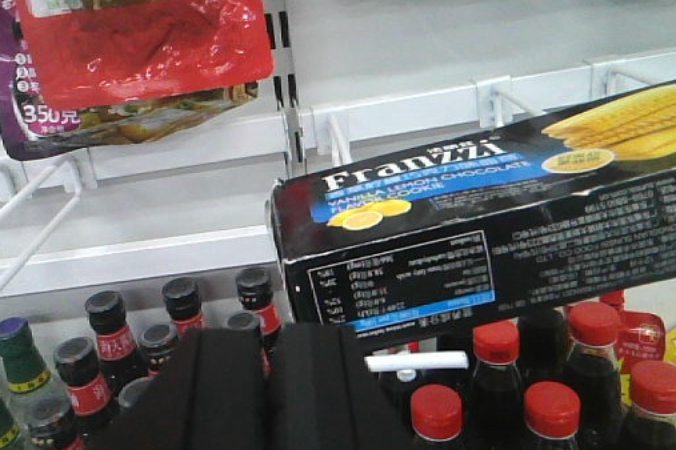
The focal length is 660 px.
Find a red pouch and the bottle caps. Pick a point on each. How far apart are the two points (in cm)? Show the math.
Red pouch: at (147, 39), depth ≈ 40.1 cm
Bottle caps: at (554, 410), depth ≈ 38.9 cm
Gap in the image plane ≈ 32.7 cm
Depth gap = 40.1 − 38.9 = 1.2 cm
Distance = √(gap in the image plane² + depth gap²) = √(32.7² + 1.2²) = 32.7 cm
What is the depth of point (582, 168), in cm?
21.1
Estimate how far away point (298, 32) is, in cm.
50.8
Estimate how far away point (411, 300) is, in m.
0.212
